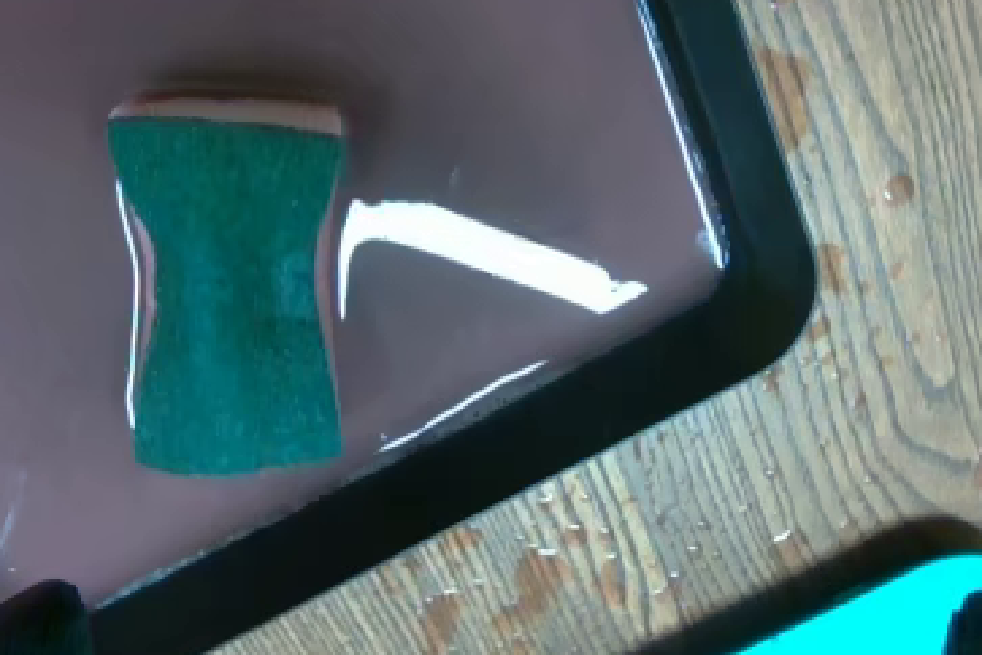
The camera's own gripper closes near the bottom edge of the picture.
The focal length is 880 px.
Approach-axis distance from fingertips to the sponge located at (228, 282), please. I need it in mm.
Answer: The sponge located at (228, 282) is 121 mm ahead.
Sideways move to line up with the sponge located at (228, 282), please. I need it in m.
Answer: Probably 0.069 m to the left.
